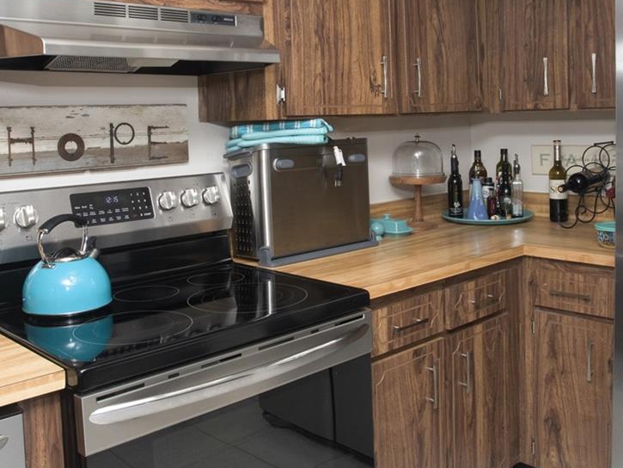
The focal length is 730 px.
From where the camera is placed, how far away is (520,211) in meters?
3.16

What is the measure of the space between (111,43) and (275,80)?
626mm

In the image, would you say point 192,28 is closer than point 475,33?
Yes

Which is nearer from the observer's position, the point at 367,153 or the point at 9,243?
the point at 9,243

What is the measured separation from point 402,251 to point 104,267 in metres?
0.99

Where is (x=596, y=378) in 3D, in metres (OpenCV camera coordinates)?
(0.94, 0.47, 2.45)

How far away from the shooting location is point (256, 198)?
2332mm

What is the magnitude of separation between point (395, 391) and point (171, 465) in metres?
0.81

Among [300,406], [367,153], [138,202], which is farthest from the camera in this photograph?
[367,153]

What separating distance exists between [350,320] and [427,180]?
1.28m

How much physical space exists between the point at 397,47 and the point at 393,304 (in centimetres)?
107

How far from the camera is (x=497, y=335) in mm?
2548

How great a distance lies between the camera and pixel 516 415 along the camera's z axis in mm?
2704

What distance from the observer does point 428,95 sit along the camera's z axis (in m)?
2.86

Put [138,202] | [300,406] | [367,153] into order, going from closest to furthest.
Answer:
[300,406]
[138,202]
[367,153]

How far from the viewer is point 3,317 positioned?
6.06ft

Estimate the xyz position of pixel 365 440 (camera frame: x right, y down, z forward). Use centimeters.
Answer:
(15, 55, 206)

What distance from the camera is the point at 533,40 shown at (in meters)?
2.92

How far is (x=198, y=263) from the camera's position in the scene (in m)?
2.36

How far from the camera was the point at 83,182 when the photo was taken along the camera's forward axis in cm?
221

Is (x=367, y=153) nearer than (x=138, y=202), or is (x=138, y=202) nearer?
(x=138, y=202)

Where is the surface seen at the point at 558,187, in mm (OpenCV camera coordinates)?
(1045, -199, 3050)

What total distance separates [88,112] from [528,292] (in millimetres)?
1600
